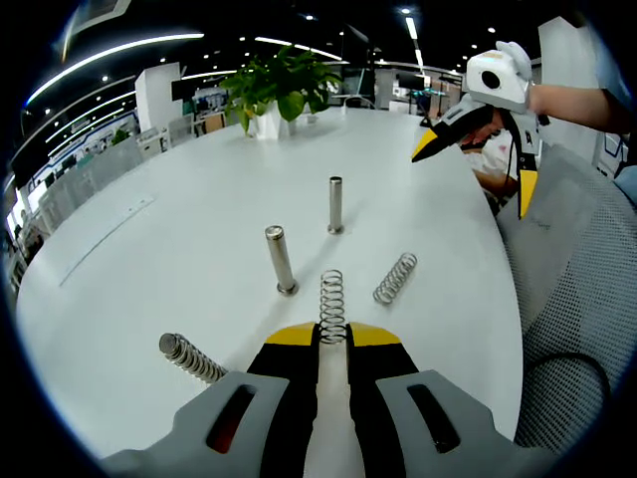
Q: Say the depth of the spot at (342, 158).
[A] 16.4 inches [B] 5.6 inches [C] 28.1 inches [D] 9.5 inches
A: [A] 16.4 inches
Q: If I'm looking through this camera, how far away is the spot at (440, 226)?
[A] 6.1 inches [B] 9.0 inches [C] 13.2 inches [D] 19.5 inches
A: [B] 9.0 inches
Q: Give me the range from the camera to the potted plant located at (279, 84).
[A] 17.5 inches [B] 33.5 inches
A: [A] 17.5 inches
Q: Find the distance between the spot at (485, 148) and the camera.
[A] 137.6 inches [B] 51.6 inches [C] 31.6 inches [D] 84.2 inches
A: [C] 31.6 inches
